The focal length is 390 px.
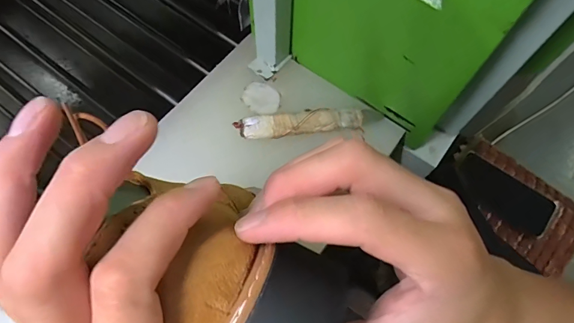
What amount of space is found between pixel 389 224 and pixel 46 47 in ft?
3.158

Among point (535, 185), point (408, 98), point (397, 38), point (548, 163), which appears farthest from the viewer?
point (548, 163)

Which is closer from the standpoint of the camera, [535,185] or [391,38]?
[391,38]

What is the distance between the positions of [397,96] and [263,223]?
32.0 cm

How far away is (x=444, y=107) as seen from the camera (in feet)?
1.306

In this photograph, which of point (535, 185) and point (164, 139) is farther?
point (535, 185)

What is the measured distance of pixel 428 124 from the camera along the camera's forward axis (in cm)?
43.0

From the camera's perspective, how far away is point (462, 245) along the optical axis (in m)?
0.162

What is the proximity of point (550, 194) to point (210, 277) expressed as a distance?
2.263 feet

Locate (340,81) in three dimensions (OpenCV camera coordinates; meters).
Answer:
(0.067, -0.100, 0.479)

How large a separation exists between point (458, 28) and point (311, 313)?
26.8 centimetres

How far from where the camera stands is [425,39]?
34.7cm

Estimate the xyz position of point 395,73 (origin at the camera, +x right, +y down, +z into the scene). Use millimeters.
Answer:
(116, -93, 409)

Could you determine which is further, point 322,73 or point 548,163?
point 548,163

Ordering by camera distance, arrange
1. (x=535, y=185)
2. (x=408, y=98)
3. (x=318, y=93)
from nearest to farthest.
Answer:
(x=408, y=98) → (x=318, y=93) → (x=535, y=185)

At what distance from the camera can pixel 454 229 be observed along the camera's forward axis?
16.5cm

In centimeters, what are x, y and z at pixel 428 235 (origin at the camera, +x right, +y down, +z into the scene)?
(5.9, 3.0, 15.9)

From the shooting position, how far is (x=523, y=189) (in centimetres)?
64.9

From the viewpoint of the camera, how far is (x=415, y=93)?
0.410 metres

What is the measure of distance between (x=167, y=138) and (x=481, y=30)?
337 mm

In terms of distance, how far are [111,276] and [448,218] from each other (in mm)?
135

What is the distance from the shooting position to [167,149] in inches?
17.81

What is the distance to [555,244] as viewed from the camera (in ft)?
2.049
